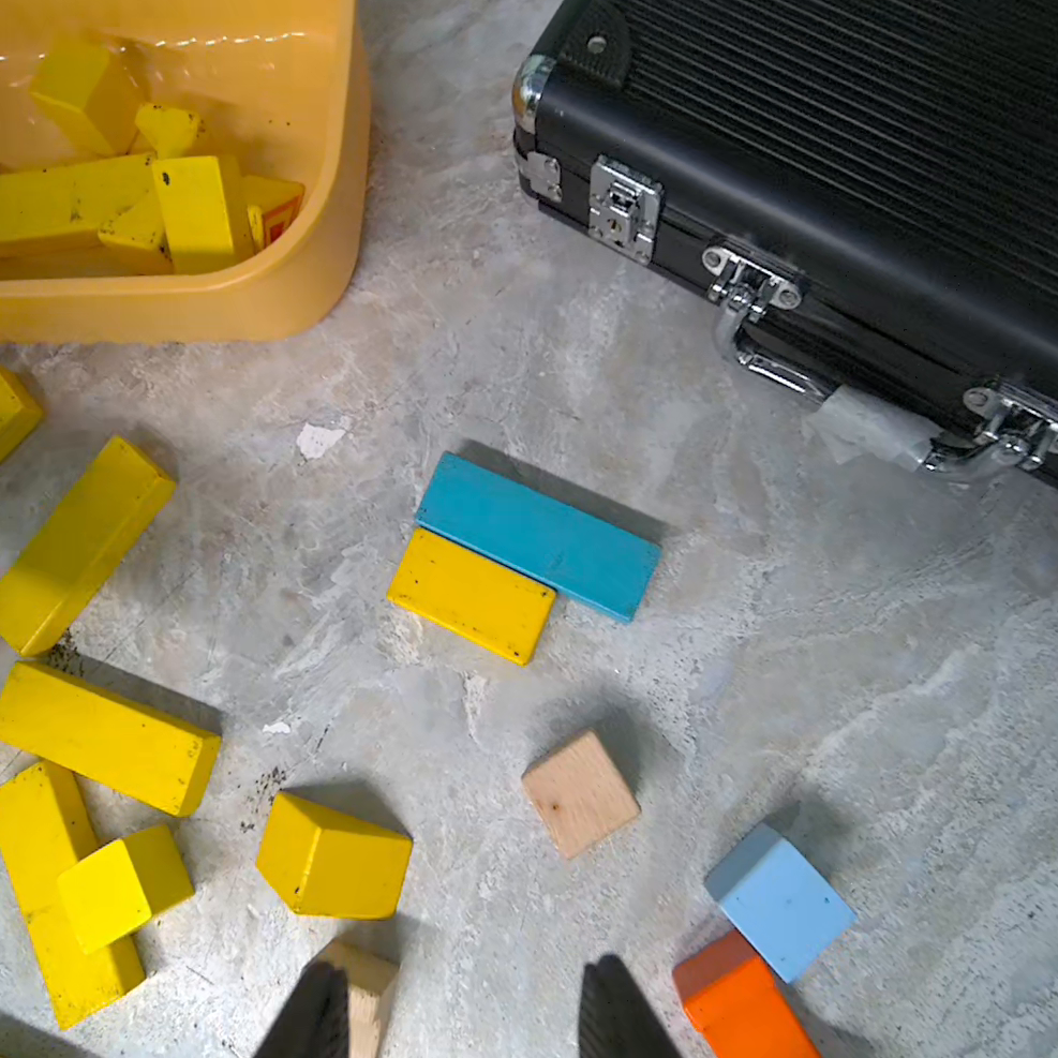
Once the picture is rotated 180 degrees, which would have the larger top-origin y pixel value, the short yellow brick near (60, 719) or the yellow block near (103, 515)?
the yellow block
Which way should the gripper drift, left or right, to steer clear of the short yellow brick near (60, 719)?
right
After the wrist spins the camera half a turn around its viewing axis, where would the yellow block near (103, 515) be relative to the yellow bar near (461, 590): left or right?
right
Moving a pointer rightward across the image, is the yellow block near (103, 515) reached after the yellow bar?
no
